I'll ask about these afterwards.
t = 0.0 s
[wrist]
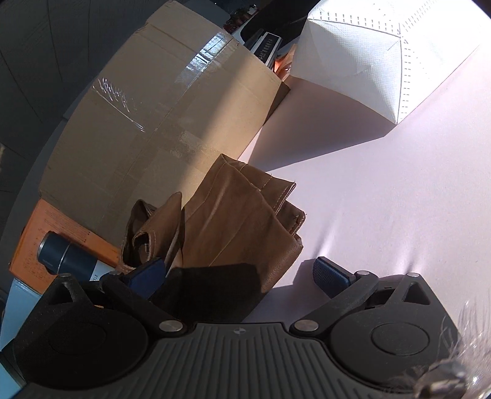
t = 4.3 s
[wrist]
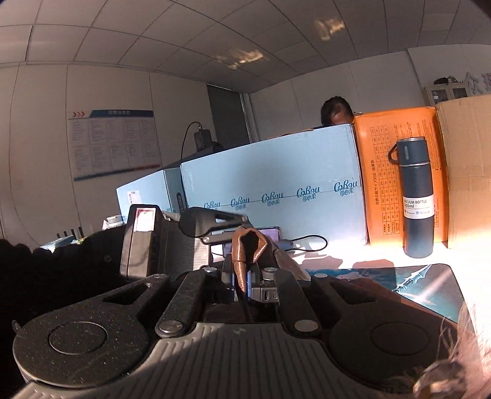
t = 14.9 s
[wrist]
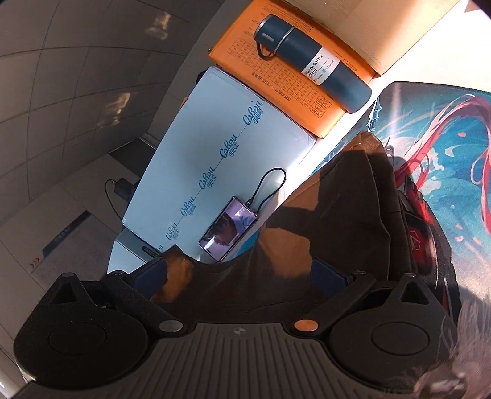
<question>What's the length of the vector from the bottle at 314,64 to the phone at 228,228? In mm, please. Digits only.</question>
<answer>383</answer>
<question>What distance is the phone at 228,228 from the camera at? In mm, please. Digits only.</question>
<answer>520</answer>
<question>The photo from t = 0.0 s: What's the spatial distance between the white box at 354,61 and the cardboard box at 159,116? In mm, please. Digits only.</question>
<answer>293</answer>
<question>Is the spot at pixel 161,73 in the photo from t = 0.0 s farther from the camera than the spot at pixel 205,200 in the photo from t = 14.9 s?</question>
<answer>no</answer>
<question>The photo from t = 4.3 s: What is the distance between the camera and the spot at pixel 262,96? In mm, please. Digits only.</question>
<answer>4232</answer>
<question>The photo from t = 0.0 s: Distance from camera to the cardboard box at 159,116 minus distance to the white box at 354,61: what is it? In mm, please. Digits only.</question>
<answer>201</answer>
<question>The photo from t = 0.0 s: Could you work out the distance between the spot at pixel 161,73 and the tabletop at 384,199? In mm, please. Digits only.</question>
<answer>349</answer>
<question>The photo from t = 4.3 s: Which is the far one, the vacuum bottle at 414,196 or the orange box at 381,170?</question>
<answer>orange box</answer>
